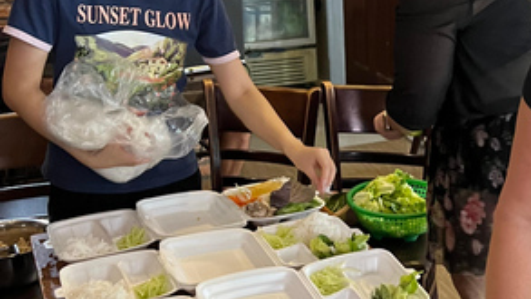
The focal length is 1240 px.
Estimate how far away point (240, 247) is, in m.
2.298
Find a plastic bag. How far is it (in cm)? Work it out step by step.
Pixel: (122, 115)
Endpoints: (49, 95), (198, 138)
Size in the image = sqrt((198 - 49)^2 + (138 - 95)^2) = 155 px
Actual size: about 27.4 cm
Distance = focal length * actual size / size in the image = 1240 * 27.4 / 155 = 219.2 cm
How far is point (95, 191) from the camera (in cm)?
232.8
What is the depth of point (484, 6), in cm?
221.9
